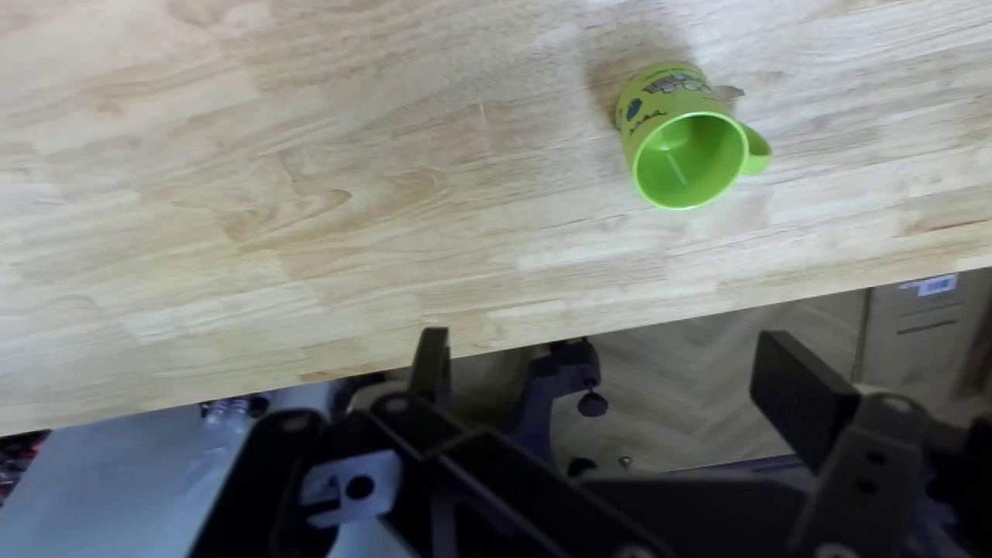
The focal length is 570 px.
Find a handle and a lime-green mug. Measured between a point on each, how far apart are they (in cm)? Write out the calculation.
Handle: pixel (759, 149), depth ≈ 46.4 cm
Lime-green mug: pixel (690, 148), depth ≈ 50.3 cm
Difference across the image ≈ 4.4 cm
Depth difference = 50.3 - 46.4 = 3.9 cm
Distance = sqrt(difference across the image^2 + depth difference^2) = sqrt(4.4^2 + 3.9^2) = 5.9 cm
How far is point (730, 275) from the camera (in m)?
0.64
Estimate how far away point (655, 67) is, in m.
0.47
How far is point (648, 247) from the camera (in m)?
0.61
